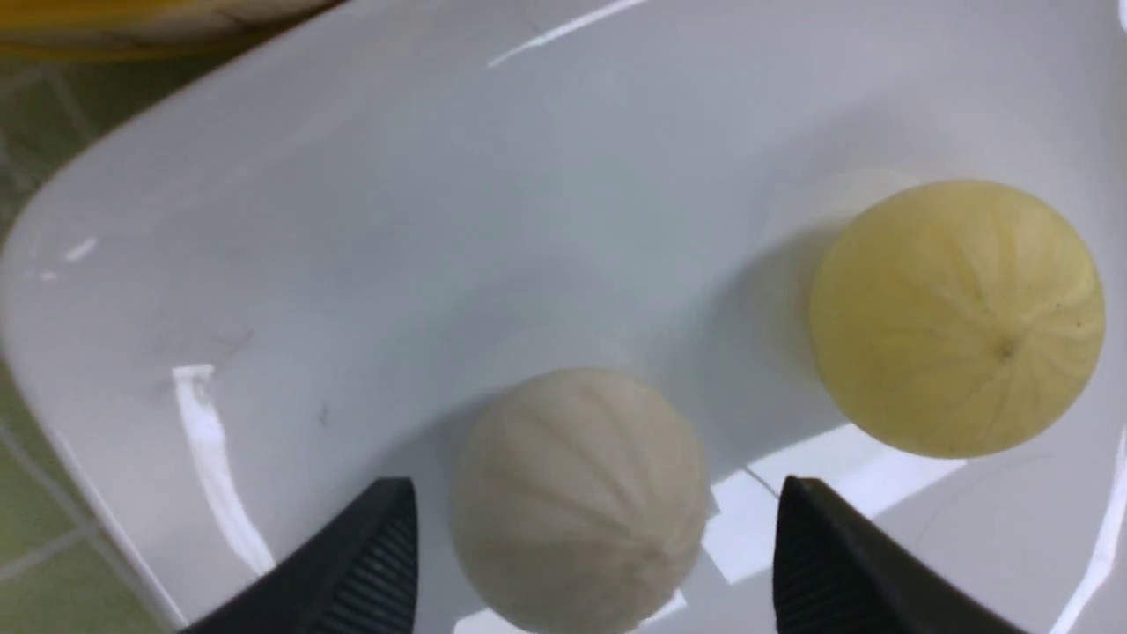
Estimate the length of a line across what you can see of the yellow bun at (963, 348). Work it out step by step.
Actual span ≈ 5.4 cm
Edge pixels: (932, 183), (984, 455)
Span in pixels = √((984 − 932)² + (455 − 183)²) = 277 px
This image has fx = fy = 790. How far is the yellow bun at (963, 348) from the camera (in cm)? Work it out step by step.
Depth = focal length × actual span / span in pixels = 790 × 5.4 / 277 = 15.4 cm
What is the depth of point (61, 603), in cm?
17.3
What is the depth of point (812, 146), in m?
0.170
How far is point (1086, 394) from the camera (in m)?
0.199
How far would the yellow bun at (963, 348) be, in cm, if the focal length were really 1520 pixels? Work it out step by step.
Depth = focal length × actual span / span in pixels = 1520 × 5.4 / 277 = 29.6 cm
